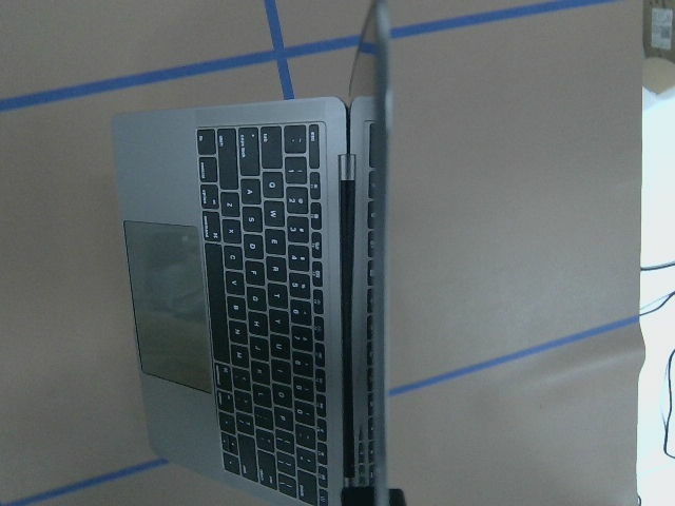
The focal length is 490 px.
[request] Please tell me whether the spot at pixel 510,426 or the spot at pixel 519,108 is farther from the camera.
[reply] The spot at pixel 510,426
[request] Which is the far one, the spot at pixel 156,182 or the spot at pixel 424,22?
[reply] The spot at pixel 424,22
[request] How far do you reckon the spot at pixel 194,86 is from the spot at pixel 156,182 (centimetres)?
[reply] 16.8 centimetres
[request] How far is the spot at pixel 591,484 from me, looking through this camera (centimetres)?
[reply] 69.9 centimetres
